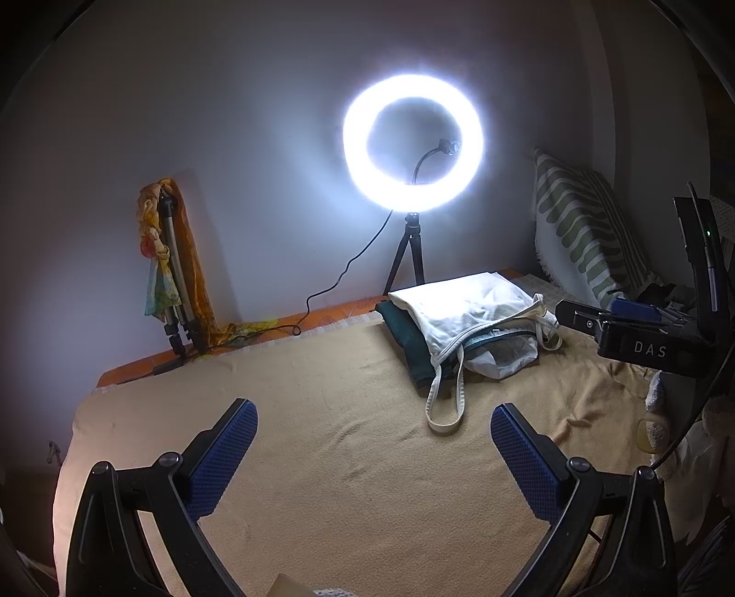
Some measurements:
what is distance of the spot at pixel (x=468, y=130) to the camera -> Maybe 41.8 cm.
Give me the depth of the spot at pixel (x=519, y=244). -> I'd say 80.8 cm.
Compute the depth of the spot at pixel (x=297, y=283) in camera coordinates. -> The depth is 57.7 cm.
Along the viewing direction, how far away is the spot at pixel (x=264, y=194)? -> Approximately 46.9 cm.
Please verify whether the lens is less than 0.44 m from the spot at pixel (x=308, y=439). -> yes
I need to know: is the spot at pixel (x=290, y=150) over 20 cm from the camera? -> yes
